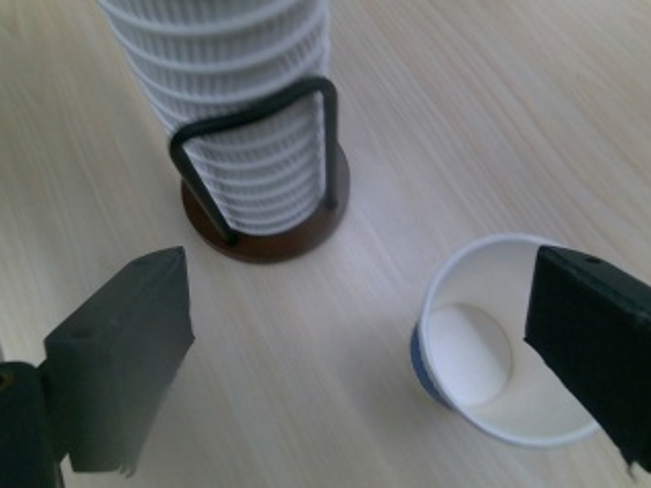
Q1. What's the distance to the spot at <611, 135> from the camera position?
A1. 299 mm

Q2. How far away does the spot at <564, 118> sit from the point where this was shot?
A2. 304 mm

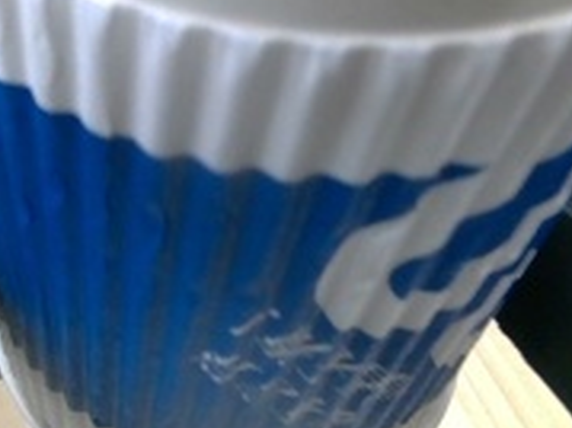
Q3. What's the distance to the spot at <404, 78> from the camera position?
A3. 44 mm

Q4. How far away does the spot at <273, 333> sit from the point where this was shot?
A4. 63 mm

